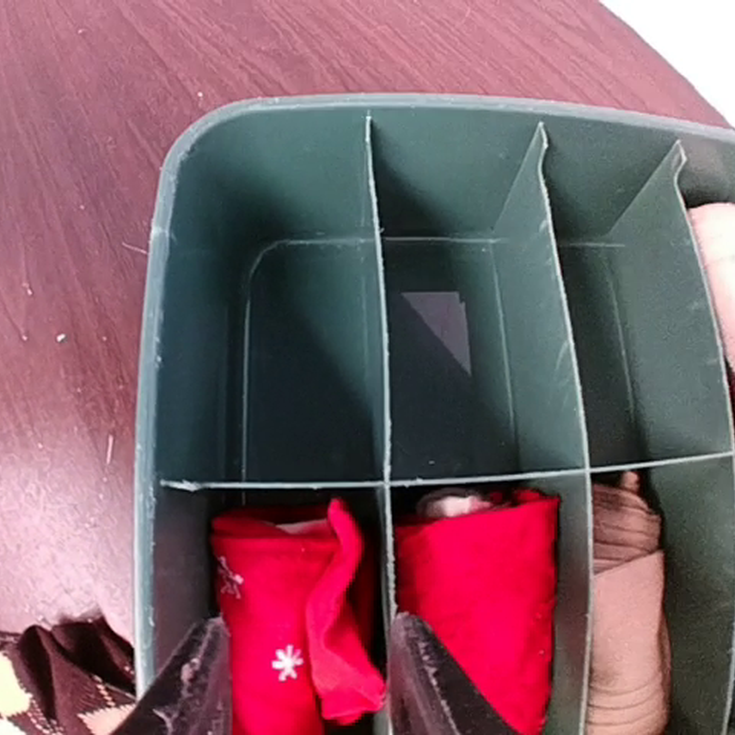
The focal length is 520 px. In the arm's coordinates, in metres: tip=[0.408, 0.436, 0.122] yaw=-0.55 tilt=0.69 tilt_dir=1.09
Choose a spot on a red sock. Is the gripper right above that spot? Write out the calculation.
Red sock: at (475, 574)
Where the gripper would land: (318, 605)
Error right in the picture ≈ 0.046 m
Error up in the picture ≈ 0.006 m
Picture right, in the arm's axes = (cos(yaw), sin(yaw)) = (cos(-0.55), sin(-0.55)) = (0.853, -0.523)
Picture up, in the arm's axes = (-sin(yaw), cos(yaw)) = (0.523, 0.853)
Move = error right × picture right + error up × picture up = 0.046 × (0.853, -0.523) + 0.006 × (0.523, 0.853) = (0.042, -0.019) m
Goal = tip + move = (0.408, 0.436) + (0.042, -0.019) = (0.450, 0.417) m
Length of the move = √(0.042² + (-0.019)²) = 0.046 m
Lined up (within 0.02 m)? 0.046 ≥ 0.02, so no
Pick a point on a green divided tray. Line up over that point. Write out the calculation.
Green divided tray: at (414, 294)
Where the gripper would land: (318, 605)
Error right in the picture ≈ 0.041 m
Error up in the picture ≈ 0.115 m
Picture right, in the arm's axes = (cos(yaw), sin(yaw)) = (cos(-0.55), sin(-0.55)) = (0.853, -0.523)
Picture up, in the arm's axes = (-sin(yaw), cos(yaw)) = (0.523, 0.853)
Move = error right × picture right + error up × picture up = 0.041 × (0.853, -0.523) + 0.115 × (0.523, 0.853) = (0.095, 0.077) m
Goal = tip + move = (0.408, 0.436) + (0.095, 0.077) = (0.503, 0.513) m
Length of the move = √(0.095² + 0.077²) = 0.122 m
Already lined up (within 0.02 m)? 0.122 ≥ 0.02, so no
